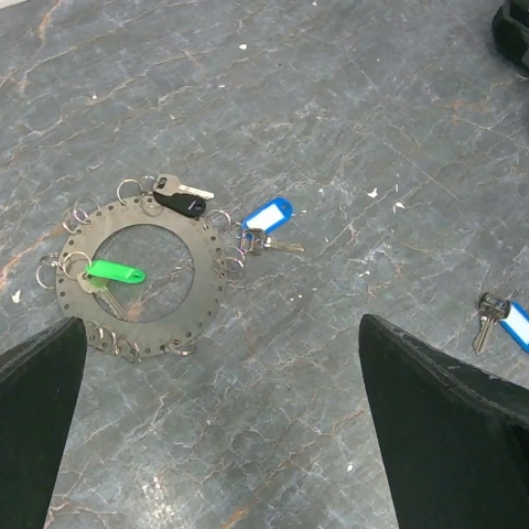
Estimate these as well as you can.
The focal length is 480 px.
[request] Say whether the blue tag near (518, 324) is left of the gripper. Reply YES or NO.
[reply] NO
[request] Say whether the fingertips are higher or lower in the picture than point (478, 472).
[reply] higher
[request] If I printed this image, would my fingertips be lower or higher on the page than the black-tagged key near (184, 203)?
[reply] lower
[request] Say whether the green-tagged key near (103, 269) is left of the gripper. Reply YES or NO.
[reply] YES
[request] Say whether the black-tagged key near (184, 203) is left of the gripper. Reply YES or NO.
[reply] YES
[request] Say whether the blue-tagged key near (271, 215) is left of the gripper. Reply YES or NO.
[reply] NO
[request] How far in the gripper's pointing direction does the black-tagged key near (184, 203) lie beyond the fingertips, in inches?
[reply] roughly 8.8 inches
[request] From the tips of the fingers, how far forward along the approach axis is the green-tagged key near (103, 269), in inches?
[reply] roughly 6.4 inches
